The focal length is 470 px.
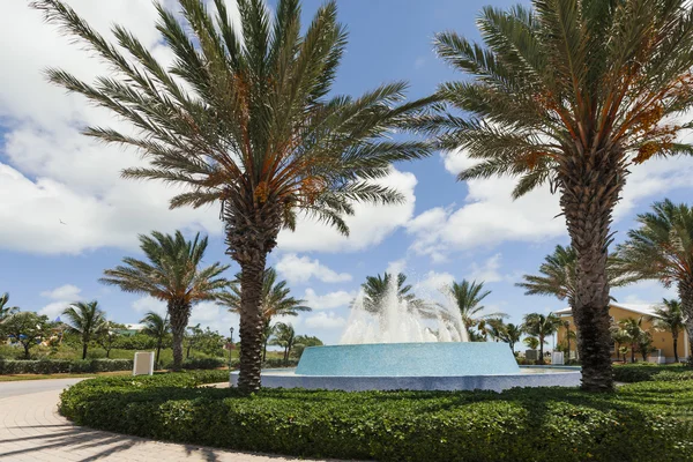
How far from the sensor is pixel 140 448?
7.15 meters

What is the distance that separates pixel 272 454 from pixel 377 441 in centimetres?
162

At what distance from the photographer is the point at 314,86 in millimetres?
9398

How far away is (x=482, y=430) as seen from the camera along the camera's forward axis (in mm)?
6199

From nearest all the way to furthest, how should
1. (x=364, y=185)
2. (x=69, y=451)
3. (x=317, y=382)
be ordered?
(x=69, y=451)
(x=317, y=382)
(x=364, y=185)

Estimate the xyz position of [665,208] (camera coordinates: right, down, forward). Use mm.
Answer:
(15267, -1077, 22453)

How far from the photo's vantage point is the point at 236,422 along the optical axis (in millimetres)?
7148

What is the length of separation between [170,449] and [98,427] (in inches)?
103

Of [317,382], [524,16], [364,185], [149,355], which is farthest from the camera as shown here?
[149,355]

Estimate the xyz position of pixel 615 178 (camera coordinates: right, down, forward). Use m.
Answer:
(5.48, -1.07, 9.59)

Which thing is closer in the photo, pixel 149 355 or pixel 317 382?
pixel 317 382

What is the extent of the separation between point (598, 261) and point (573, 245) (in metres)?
0.63

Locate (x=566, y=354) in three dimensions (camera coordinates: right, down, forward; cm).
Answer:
(2385, 1333, 5091)

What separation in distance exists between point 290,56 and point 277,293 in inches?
1075

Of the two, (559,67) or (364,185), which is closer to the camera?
(559,67)

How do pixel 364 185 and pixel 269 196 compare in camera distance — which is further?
pixel 364 185

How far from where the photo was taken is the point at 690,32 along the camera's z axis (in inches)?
324

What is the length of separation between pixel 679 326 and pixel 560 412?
41833mm

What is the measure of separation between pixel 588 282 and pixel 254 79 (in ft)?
26.2

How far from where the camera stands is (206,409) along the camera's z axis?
7570 mm

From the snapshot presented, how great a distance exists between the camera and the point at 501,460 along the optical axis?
619 centimetres

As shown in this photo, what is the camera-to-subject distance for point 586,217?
966 cm

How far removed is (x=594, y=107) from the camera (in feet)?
31.0
